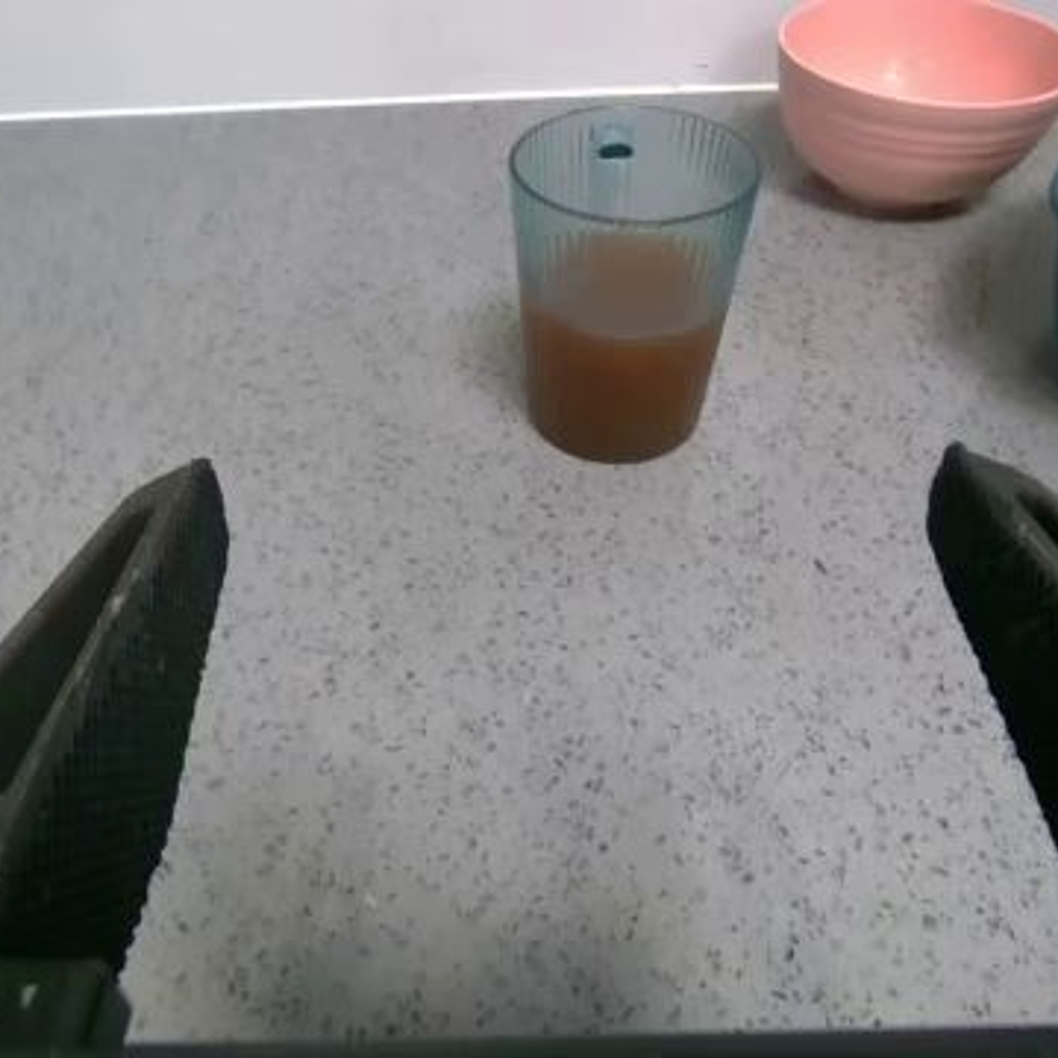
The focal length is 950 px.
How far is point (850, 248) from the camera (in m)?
0.483
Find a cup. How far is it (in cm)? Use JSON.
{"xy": [633, 177], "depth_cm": 36.0}
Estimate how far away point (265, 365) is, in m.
0.424
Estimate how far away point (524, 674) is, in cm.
30.8
